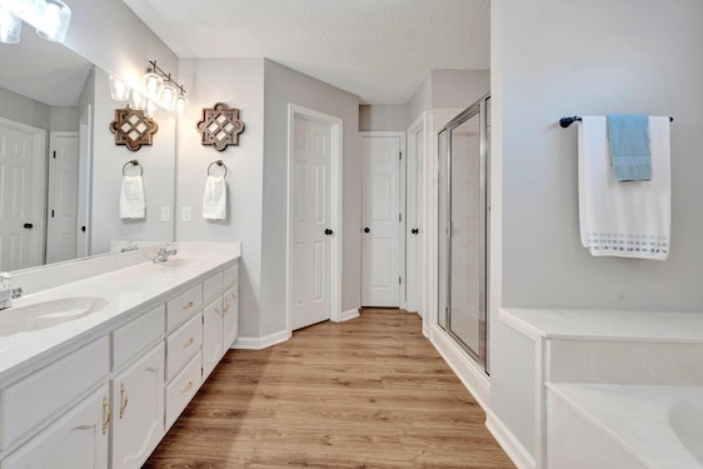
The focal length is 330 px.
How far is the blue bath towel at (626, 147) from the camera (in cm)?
147.3
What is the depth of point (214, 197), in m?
2.586
